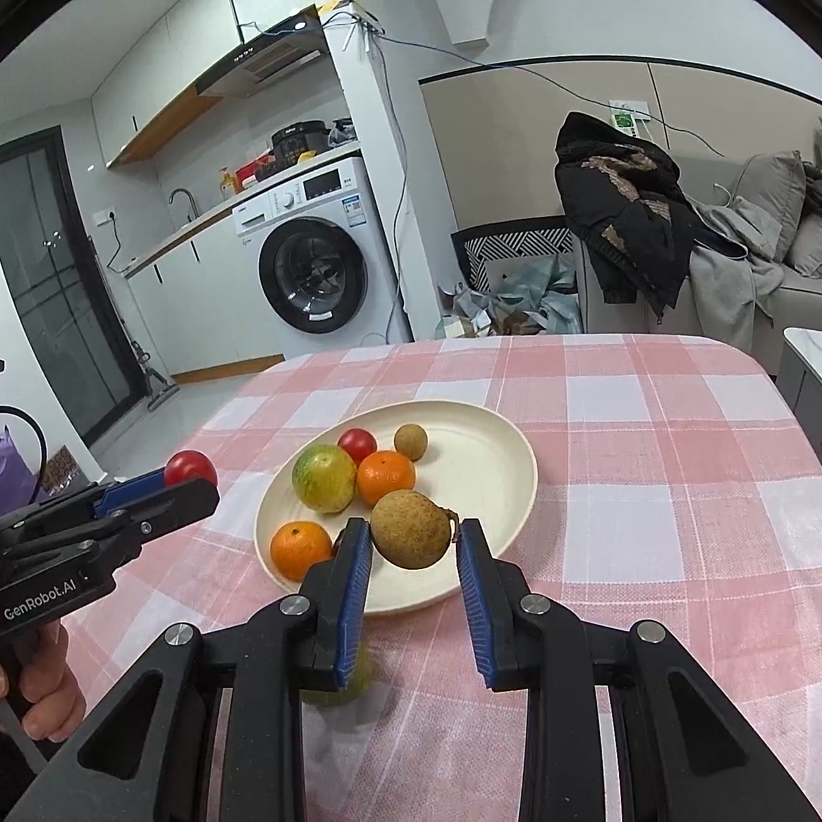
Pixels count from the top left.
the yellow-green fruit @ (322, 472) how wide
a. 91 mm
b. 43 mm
b.
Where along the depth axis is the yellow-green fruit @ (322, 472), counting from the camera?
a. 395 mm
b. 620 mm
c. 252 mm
c.
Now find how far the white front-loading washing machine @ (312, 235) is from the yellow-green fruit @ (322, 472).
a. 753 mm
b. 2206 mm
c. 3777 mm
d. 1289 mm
d.
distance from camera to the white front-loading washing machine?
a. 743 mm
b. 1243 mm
b.
